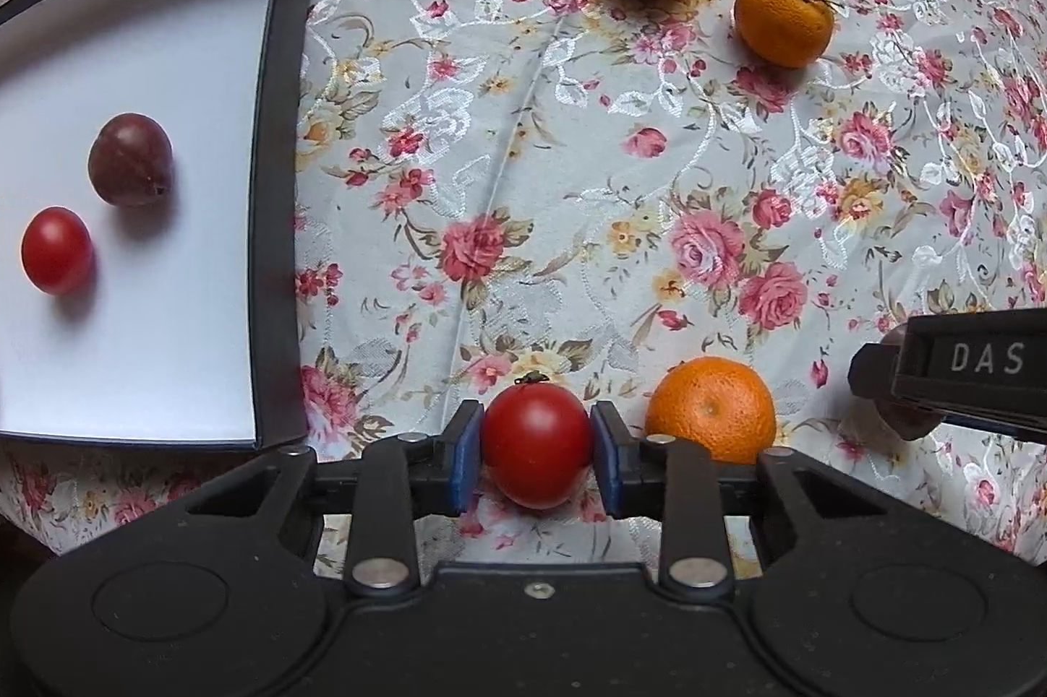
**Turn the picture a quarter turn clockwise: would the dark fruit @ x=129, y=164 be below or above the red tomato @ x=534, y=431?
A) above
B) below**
A)

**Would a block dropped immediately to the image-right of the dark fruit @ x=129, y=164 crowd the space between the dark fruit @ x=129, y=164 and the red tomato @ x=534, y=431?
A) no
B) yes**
B)

